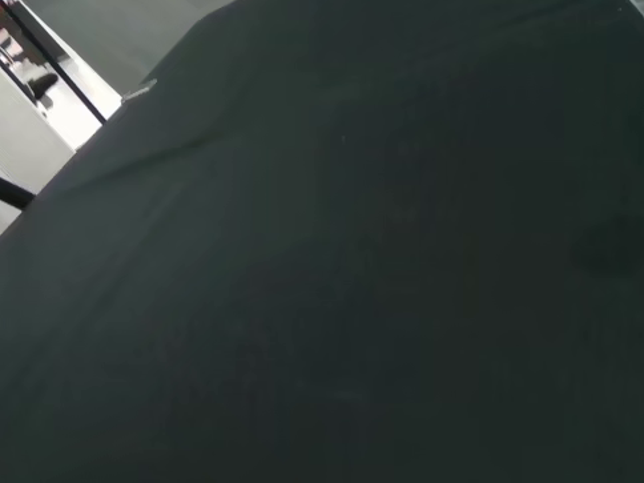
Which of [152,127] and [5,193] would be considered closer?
[152,127]

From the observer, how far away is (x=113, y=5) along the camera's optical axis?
127.1 centimetres

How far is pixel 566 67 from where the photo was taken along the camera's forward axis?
0.383 meters

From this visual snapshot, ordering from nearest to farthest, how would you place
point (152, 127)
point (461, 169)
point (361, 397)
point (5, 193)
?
point (361, 397)
point (461, 169)
point (152, 127)
point (5, 193)

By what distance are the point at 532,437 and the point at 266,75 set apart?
1.490ft

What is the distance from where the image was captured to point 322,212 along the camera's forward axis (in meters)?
0.411

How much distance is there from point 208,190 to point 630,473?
35.5 centimetres

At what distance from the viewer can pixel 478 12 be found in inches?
19.32

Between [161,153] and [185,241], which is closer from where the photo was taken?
[185,241]

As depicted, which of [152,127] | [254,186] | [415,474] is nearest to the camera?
[415,474]

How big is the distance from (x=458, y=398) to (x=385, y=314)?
0.061 metres

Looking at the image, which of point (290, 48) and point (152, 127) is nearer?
point (290, 48)

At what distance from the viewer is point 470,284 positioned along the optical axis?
30.3 cm

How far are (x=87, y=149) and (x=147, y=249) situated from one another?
1.014 ft

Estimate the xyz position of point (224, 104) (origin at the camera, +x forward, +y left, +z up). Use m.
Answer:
(0.642, 0.078, 0.109)

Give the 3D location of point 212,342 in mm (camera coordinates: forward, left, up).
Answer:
(375, 51, -47)

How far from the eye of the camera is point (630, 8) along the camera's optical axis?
1.283 feet

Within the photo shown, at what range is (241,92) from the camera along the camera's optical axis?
0.639 m

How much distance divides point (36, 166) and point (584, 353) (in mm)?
2709

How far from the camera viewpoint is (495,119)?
38.4 centimetres

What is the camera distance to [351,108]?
490 millimetres

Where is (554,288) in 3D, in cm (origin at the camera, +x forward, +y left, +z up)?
(27.7, -7.8, -1.6)

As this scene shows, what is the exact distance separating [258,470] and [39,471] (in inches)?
5.39
